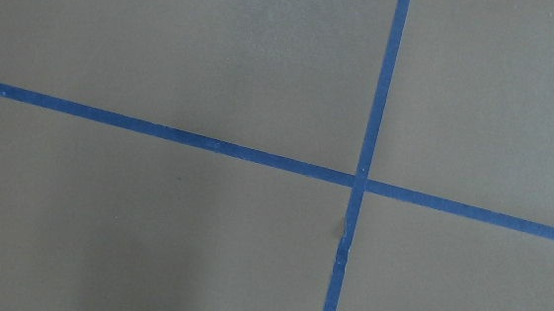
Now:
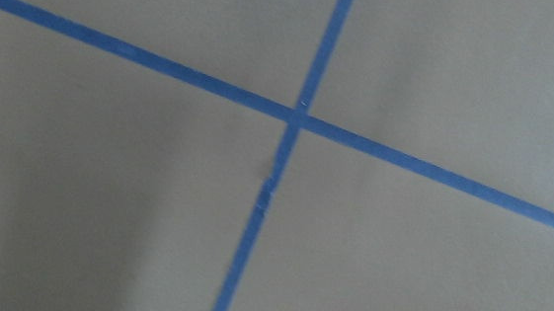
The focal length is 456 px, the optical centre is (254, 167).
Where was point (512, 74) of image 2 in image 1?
[538, 123]
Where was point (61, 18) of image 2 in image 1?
[160, 126]
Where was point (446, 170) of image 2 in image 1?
[495, 212]
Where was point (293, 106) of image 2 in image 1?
[355, 173]
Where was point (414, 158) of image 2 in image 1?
[465, 205]
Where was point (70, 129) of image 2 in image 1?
[174, 215]
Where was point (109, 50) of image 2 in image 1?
[199, 147]
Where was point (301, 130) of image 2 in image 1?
[365, 193]
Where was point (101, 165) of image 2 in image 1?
[202, 241]
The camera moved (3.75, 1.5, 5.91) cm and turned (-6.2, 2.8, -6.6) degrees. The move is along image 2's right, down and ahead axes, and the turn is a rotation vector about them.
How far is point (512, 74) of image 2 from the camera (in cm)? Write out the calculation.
Same point in image 1: (538, 123)
Lens distortion: small
Corrected for the turn = (538, 123) rotated by (6.2, -2.8, 6.6) degrees = (517, 106)
Parallax in y = 106 - 74 = 32 px
Pixels from centre = 106 - 167 = -61 px
Depth = (focal length * move down - pixels from centre * move ahead) / parallax = (456 * 1.5 - (-61) * 5.91) / 32 = (684 - (-360.51)) / 32 = 1044.51 / 32 = 32.6 cm
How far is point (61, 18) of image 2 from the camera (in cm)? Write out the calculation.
Same point in image 1: (160, 126)
Lens distortion: small
Corrected for the turn = (160, 126) rotated by (6.2, -2.8, 6.6) degrees = (143, 63)
Parallax in x = 143 - 61 = 82 px
Pixels from centre = 143 - 254 = -111 px
Depth = (focal length * move right - pixels from centre * move ahead) / parallax = (456 * 3.75 - (-111) * 5.91) / 82 = (1710 - (-656.01)) / 82 = 2366.01 / 82 = 28.9 cm
